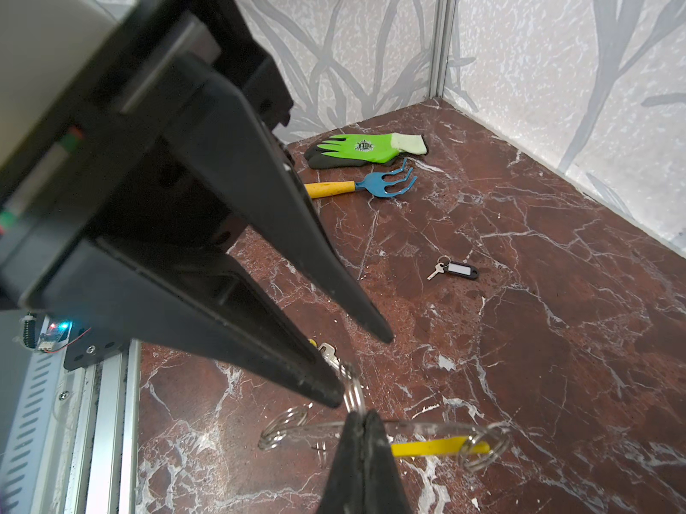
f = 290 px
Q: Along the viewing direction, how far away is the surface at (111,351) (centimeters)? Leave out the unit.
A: 38.3
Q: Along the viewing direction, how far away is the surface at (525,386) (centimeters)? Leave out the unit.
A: 30.2
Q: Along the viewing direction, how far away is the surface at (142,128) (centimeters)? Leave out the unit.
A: 7.1
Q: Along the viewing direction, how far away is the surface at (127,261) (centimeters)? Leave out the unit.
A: 7.4
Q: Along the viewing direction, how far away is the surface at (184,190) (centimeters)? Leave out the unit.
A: 9.2
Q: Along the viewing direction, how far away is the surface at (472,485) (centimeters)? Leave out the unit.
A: 25.8
